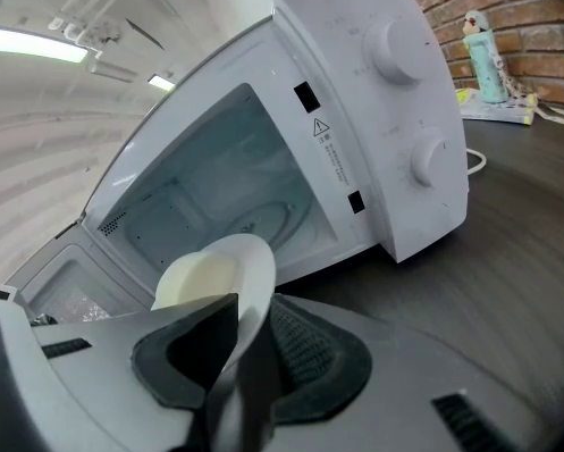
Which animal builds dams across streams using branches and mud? The beaver.
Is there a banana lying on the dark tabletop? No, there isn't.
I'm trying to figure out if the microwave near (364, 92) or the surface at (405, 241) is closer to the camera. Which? The microwave near (364, 92) is in front.
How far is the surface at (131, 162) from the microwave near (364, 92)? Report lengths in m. Around 0.204 metres.
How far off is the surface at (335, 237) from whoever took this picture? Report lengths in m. Depth: 0.191 metres.
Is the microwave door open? Yes, it's open.
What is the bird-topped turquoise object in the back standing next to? It is standing next to a brick wall.
